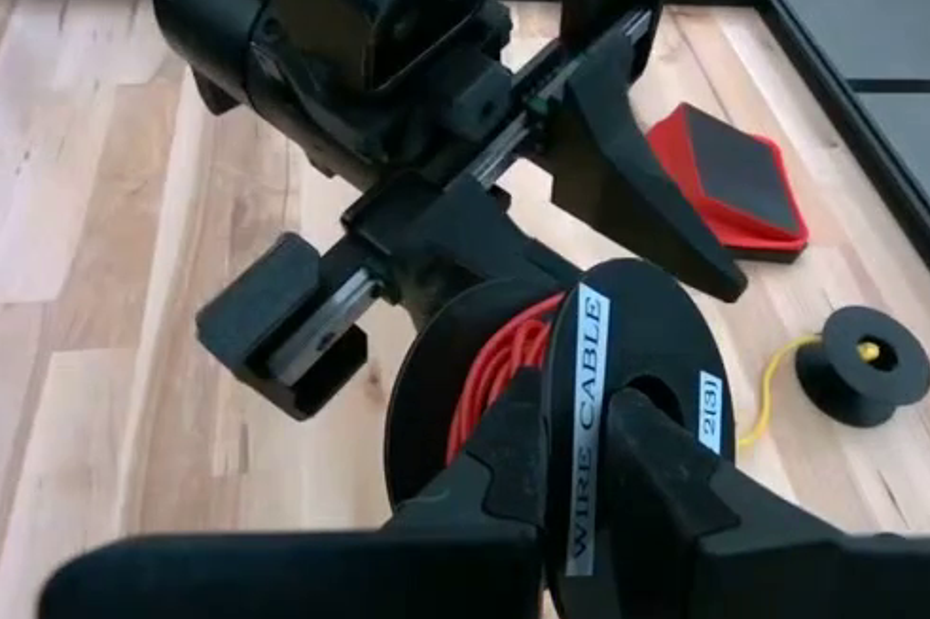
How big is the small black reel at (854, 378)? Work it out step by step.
True span ≈ 7.1 cm
Edge pixels: (823, 409), (904, 329)
Span in the image = √((904 - 823)² + (409 - 329)²) = 114 px
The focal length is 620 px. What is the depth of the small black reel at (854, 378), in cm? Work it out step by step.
Distance = focal length · true span / span in the image = 620 · 7.1 / 114 = 38.6 cm
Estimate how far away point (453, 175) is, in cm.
17.7
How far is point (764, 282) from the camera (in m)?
0.43
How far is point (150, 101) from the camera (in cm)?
44.8
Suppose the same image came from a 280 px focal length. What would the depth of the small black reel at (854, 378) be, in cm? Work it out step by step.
Distance = focal length · true span / span in the image = 280 · 7.1 / 114 = 17.4 cm
